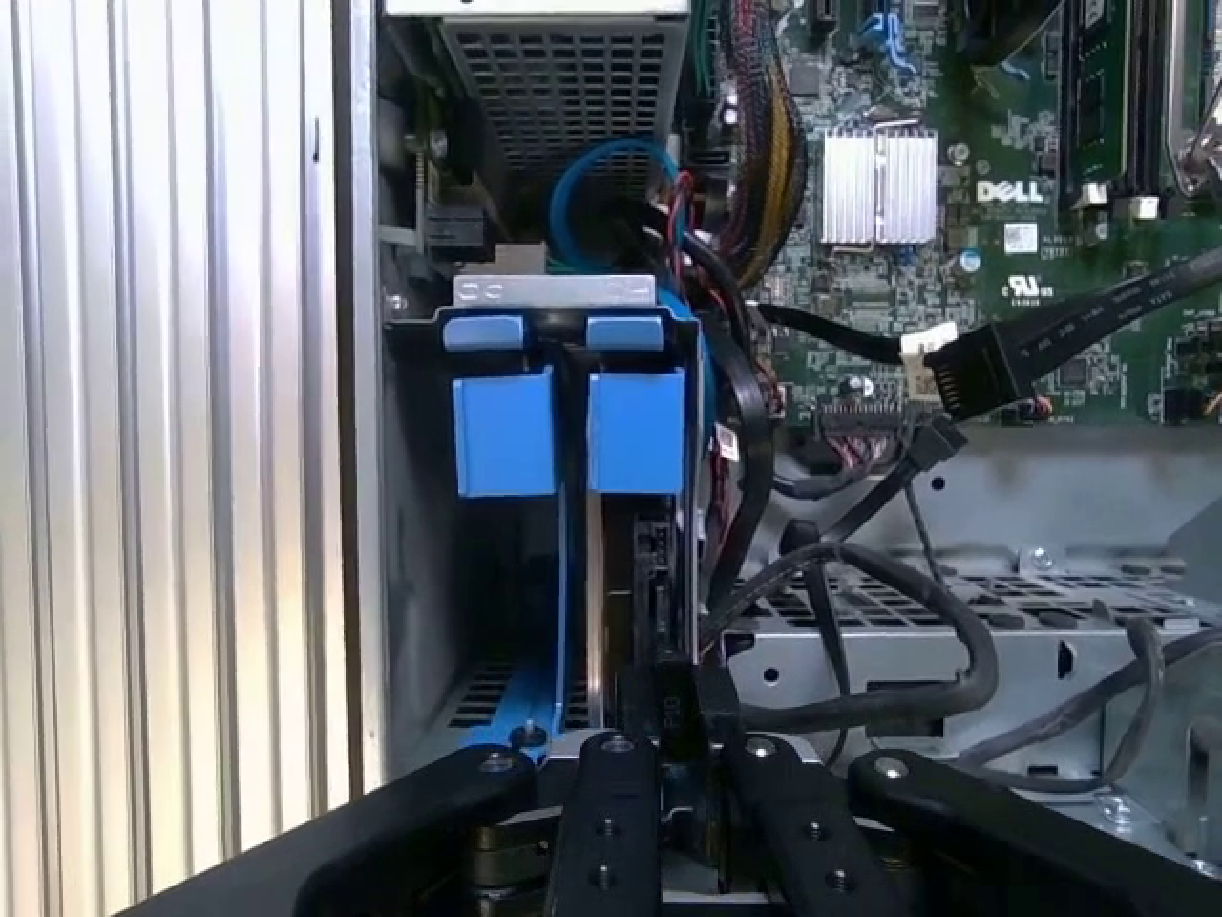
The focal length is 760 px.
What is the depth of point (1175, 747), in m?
0.195
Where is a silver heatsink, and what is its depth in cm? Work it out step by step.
Location: (881, 170)
Edge pixels: (821, 187), (936, 187)
Size in pixels = 936 - 821 = 115 px
Physical size ≈ 4.3 cm
Depth = focal length × physical size / size in pixels = 760 × 4.3 / 115 = 28.4 cm
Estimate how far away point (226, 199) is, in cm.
31.6
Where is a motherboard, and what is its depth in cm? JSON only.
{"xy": [978, 247], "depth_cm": 29.5}
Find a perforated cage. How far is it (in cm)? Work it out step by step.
Location: (562, 85)
Edge pixels: (480, 102), (675, 100)
Size in pixels = √((675 - 480)² + (102 - 100)²) = 195 px
Physical size ≈ 4.9 cm
Depth = focal length × physical size / size in pixels = 760 × 4.9 / 195 = 19.1 cm
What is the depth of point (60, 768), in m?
0.325
